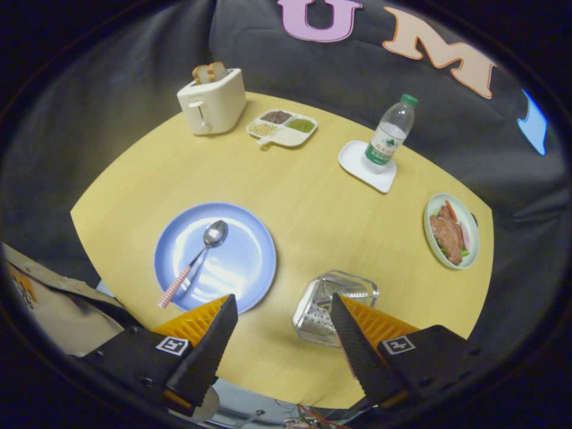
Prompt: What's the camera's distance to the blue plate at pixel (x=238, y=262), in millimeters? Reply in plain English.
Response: The distance between the lens and the blue plate at pixel (x=238, y=262) is 307mm.

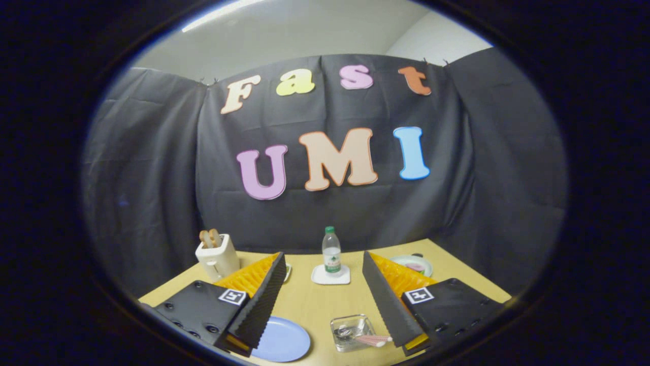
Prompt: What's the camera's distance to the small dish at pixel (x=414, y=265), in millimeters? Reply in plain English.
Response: The distance between the lens and the small dish at pixel (x=414, y=265) is 494mm.

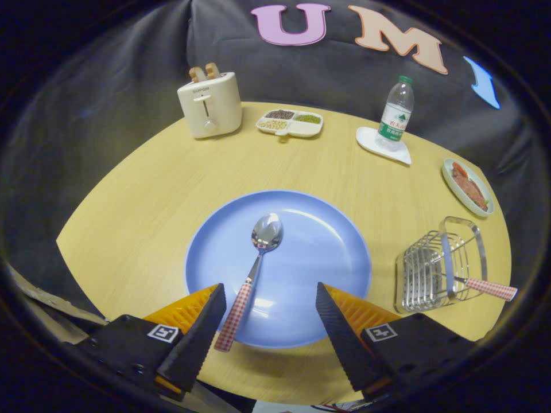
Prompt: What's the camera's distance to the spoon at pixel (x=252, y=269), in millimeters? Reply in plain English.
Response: The distance between the lens and the spoon at pixel (x=252, y=269) is 198mm.

